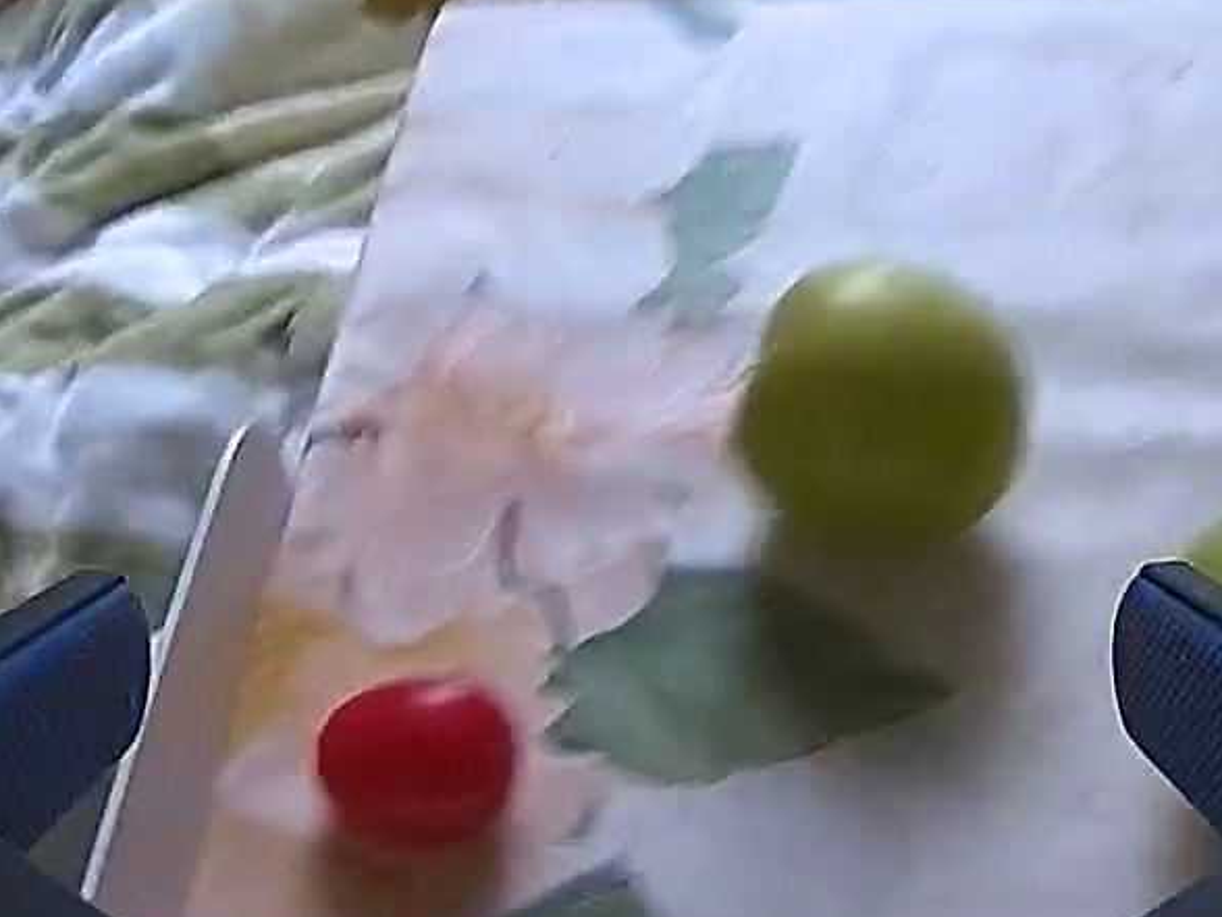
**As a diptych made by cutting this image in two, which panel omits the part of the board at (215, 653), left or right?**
right

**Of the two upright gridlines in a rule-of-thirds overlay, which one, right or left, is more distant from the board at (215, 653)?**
right

